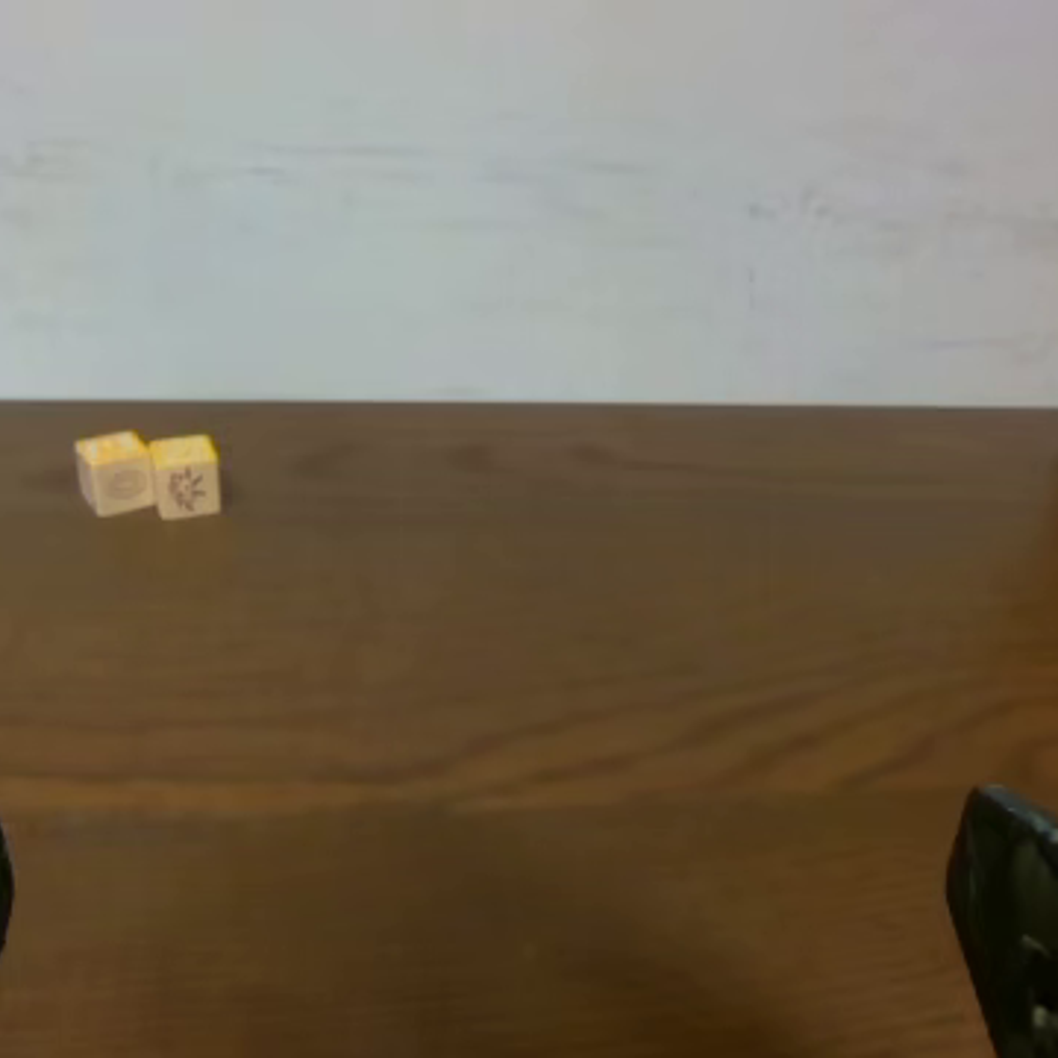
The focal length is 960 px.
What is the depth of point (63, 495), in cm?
48.5
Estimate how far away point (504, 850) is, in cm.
30.9
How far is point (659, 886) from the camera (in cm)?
30.0
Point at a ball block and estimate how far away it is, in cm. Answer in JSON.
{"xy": [183, 456], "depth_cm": 46.6}
